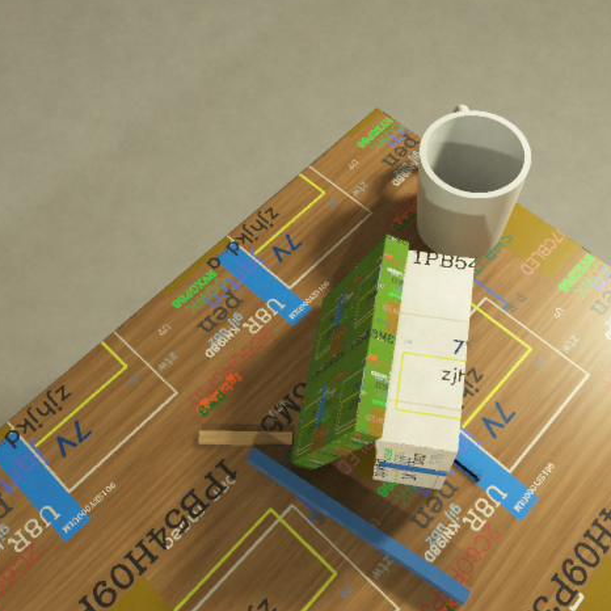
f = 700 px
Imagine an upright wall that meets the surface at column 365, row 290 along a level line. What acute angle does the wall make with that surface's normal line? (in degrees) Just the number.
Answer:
66
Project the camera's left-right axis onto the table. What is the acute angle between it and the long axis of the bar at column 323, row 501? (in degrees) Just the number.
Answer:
34
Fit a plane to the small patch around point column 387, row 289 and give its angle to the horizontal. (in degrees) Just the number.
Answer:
24
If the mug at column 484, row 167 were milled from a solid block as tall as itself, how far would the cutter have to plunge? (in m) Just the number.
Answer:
0.082
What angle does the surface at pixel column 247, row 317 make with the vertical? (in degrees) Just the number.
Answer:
90
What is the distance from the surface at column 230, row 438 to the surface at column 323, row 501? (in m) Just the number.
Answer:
0.079
